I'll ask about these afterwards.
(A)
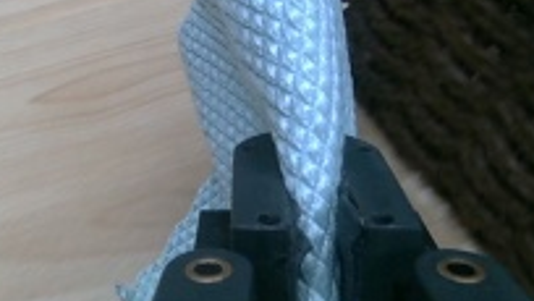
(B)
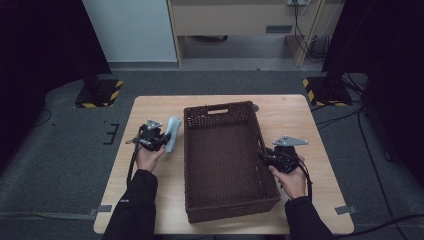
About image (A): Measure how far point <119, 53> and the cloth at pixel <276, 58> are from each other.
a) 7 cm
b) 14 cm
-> b
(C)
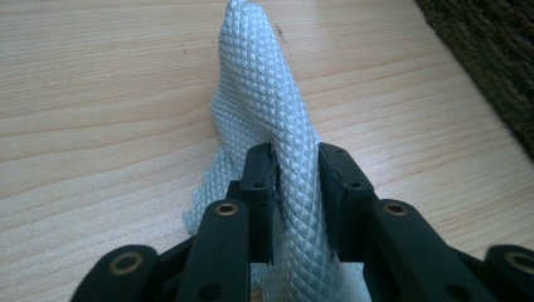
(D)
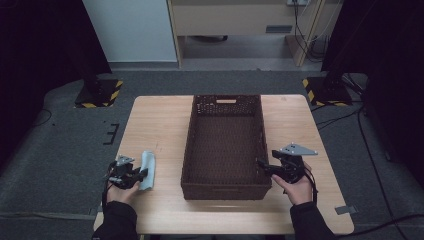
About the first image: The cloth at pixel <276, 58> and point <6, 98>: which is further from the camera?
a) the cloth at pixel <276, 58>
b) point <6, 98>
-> b
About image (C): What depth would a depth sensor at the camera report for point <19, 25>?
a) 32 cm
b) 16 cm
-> b
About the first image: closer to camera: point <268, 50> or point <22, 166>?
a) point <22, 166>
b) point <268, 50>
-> b
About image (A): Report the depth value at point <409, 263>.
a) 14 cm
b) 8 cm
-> b
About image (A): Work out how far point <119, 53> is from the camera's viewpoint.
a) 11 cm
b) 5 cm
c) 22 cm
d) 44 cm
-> c
